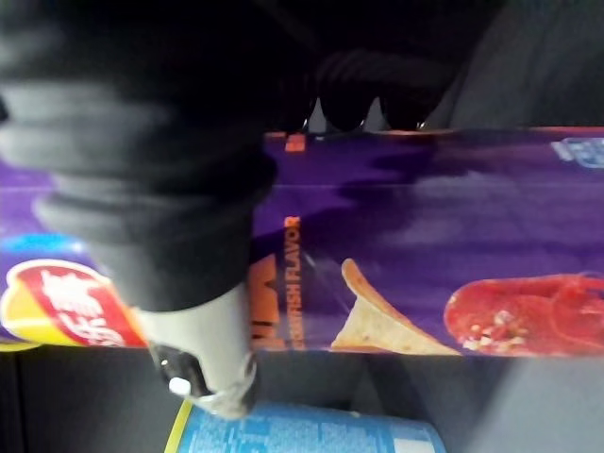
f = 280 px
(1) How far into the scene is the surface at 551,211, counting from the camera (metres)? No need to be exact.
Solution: 0.07
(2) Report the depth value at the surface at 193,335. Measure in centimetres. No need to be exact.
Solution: 7
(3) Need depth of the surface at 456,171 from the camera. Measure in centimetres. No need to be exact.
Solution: 7
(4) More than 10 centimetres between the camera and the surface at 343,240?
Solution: No.
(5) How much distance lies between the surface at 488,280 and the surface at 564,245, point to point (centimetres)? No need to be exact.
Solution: 2
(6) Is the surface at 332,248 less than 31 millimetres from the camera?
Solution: No.
